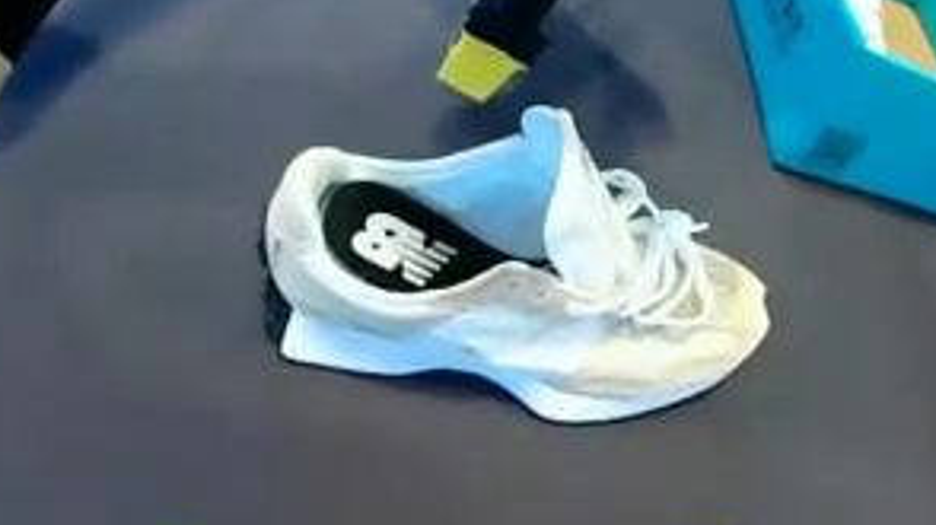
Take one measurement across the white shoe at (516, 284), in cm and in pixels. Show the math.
Actual span ≈ 15.4 cm
Edges: (491, 140), (541, 419)
Apparent span = √((541 - 491)² + (419 - 140)²) = 283 px
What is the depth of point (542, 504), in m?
0.358
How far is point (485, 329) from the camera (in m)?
0.323
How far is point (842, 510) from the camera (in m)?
0.371
